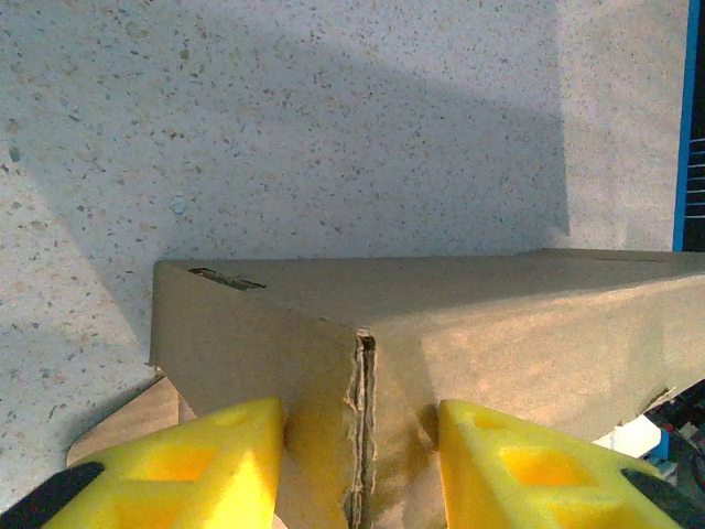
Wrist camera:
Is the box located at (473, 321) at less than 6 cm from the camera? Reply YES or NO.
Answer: NO
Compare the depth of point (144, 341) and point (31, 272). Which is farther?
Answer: Point (144, 341), by depth.
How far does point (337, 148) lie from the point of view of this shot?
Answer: 25.6 cm.
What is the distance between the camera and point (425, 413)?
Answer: Approximately 9.0 cm.
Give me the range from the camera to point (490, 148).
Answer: About 34.0 cm from the camera.
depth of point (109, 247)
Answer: Estimated at 18.9 cm.
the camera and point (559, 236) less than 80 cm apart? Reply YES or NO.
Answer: YES
